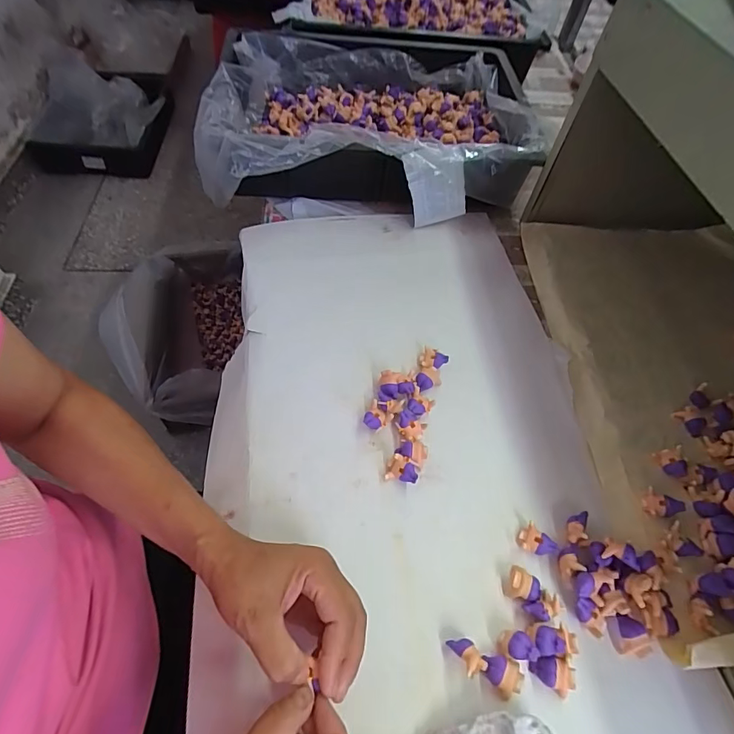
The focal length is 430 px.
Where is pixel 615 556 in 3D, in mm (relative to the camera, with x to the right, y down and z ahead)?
(209, 160, 365)

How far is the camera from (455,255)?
22.82 inches

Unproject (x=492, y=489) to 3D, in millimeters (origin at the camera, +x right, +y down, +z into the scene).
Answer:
(122, 118, 420)

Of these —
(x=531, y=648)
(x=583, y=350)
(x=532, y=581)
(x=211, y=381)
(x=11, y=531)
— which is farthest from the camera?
(x=211, y=381)

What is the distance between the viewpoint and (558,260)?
56.9 cm

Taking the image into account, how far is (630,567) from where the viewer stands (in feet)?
1.176

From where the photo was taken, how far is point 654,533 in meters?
0.391

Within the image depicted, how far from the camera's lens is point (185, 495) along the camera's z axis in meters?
0.340

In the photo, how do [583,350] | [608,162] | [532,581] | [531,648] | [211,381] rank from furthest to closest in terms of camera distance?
[211,381]
[608,162]
[583,350]
[532,581]
[531,648]

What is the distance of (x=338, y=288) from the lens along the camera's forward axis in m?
0.546

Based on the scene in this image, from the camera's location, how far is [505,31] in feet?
2.517

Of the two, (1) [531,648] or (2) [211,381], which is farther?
(2) [211,381]

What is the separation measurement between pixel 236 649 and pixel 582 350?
45.1 centimetres

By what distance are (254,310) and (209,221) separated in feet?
4.651

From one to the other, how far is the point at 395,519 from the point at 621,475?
229 millimetres

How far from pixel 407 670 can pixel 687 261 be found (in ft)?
1.956

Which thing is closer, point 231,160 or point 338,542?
point 338,542

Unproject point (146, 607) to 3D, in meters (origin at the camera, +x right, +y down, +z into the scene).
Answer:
(-0.200, 0.218, 0.393)

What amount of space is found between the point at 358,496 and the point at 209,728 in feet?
0.641

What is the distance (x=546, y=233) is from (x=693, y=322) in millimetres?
210

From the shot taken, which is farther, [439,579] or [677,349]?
[677,349]

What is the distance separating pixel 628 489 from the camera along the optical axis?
0.419 m

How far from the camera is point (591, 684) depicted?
335 millimetres
